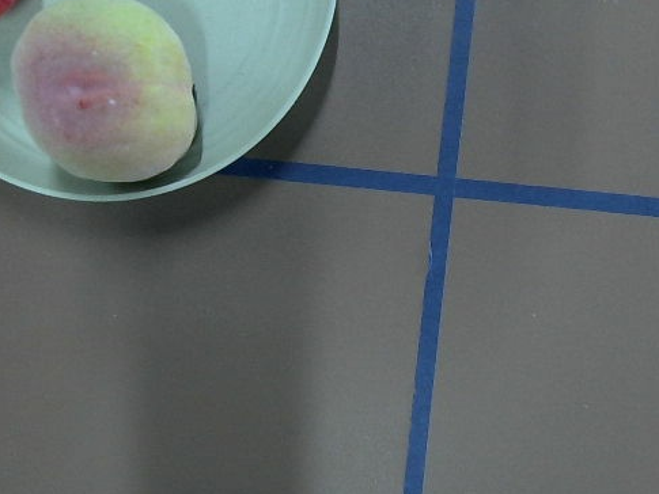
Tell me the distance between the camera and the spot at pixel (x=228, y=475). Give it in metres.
0.344
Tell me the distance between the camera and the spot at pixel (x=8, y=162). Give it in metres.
0.320
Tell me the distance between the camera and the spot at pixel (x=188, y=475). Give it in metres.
0.345
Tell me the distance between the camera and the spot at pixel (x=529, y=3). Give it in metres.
0.329
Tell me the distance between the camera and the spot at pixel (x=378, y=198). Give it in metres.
0.336
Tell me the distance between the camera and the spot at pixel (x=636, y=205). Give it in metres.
0.328
